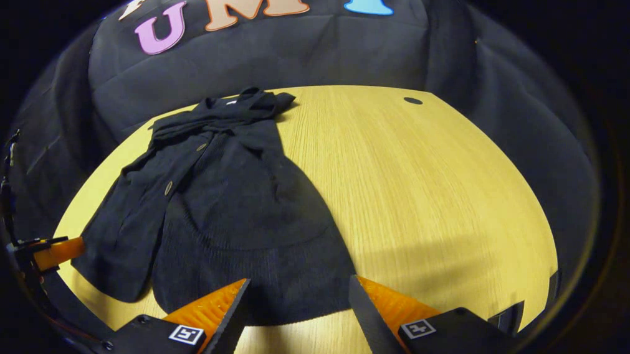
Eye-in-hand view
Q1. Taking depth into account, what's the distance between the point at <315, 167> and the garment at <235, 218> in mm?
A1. about 120 mm

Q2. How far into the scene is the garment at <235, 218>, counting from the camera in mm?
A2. about 182 mm

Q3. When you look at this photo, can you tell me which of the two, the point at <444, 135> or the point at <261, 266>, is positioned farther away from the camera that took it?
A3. the point at <444, 135>

